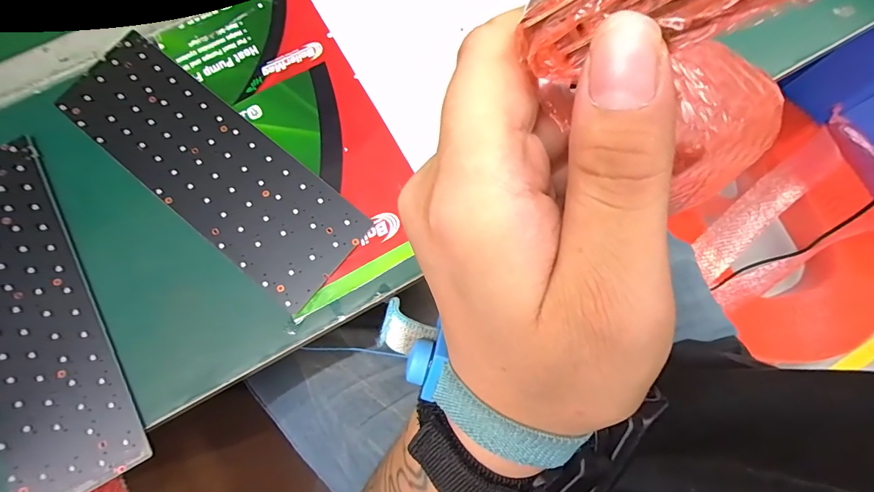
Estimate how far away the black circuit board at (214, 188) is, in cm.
34.0
